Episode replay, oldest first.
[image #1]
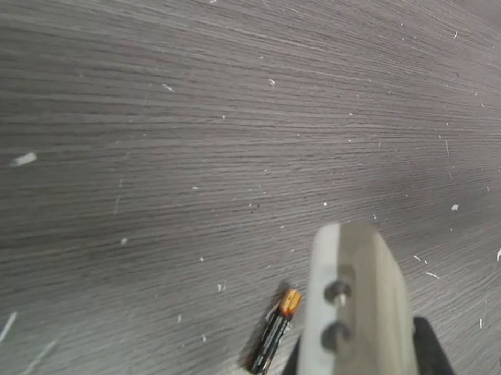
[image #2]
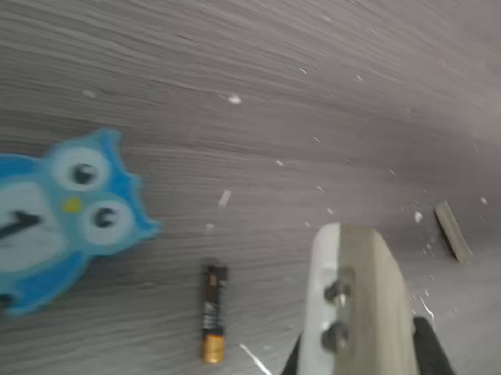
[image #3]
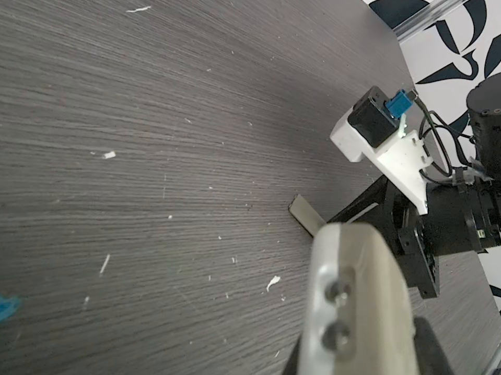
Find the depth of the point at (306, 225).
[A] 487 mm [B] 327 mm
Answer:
[B]
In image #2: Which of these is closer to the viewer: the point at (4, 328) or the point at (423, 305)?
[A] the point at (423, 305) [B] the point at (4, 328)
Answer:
[B]
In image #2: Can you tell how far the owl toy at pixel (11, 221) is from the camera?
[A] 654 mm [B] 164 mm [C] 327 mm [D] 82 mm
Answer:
[B]
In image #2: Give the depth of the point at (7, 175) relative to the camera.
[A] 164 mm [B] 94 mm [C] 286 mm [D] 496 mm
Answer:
[A]
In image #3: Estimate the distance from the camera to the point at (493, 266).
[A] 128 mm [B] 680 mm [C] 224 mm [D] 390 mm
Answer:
[B]
